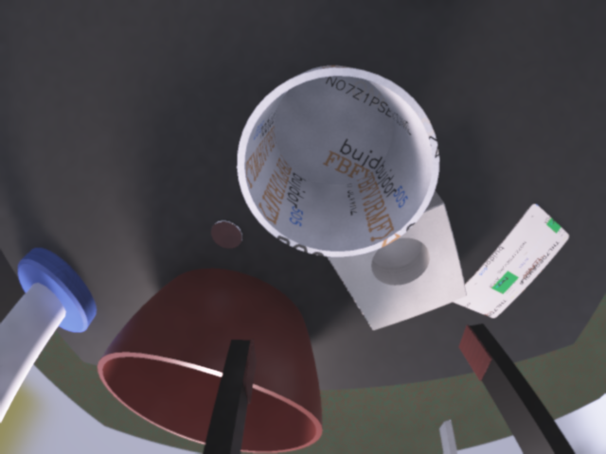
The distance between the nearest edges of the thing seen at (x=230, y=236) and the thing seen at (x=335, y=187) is 1.7 inches.
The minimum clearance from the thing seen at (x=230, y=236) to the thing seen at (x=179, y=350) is 0.7 inches.
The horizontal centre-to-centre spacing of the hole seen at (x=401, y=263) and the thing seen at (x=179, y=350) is 5.2 inches.
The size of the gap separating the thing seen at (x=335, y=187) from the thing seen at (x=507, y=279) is 3.8 inches.
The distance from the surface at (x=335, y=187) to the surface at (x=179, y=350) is 4.0 inches.
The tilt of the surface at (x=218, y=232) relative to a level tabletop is 0 deg.
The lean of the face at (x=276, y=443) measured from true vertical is 2 deg.
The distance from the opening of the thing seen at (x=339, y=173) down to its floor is 2.1 inches.
